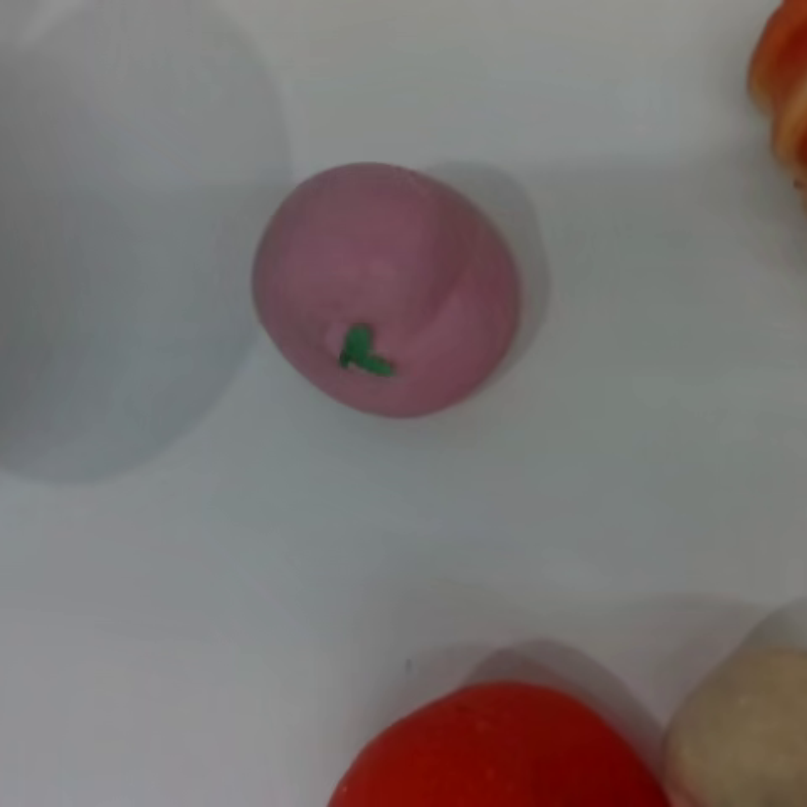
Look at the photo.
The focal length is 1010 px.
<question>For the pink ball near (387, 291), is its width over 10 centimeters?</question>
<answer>no</answer>
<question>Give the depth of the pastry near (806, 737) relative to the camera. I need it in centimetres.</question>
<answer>19.5 centimeters</answer>
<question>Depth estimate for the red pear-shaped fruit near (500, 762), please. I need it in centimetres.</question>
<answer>21.3 centimeters</answer>
